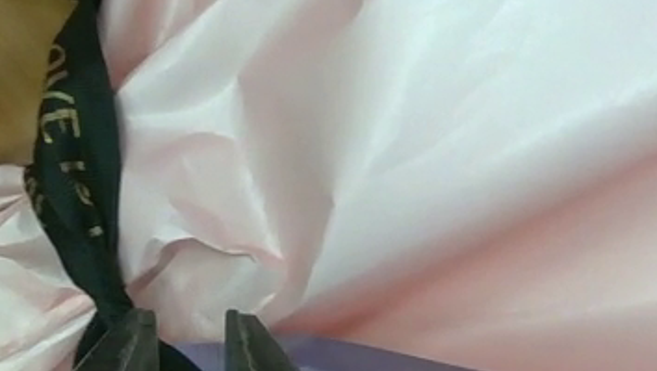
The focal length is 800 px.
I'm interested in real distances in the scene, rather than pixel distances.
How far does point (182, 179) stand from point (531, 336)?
0.07m

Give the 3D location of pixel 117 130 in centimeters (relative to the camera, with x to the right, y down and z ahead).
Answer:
(-4.5, -1.2, 16.7)

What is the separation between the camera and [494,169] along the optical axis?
0.490 feet

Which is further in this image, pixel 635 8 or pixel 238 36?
pixel 238 36

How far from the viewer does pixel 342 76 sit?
15.4cm

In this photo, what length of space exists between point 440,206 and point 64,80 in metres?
0.08

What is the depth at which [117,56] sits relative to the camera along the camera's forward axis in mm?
183

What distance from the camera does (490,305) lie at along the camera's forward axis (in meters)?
0.16

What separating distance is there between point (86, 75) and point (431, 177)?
7.6cm

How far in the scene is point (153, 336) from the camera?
0.441 ft

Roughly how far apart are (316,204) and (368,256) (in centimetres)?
1.4

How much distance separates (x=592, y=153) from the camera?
0.489ft

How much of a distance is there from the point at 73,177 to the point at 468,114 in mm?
80

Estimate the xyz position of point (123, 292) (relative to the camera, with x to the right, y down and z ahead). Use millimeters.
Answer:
(-43, 22, 162)

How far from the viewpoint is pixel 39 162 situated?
0.16 metres

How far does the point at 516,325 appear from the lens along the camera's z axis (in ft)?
0.52

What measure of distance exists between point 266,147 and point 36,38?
4.25 inches

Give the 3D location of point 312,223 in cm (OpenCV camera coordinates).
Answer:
(-0.4, 0.7, 15.4)

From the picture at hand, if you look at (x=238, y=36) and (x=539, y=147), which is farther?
(x=238, y=36)

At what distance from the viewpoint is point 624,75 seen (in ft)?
0.48
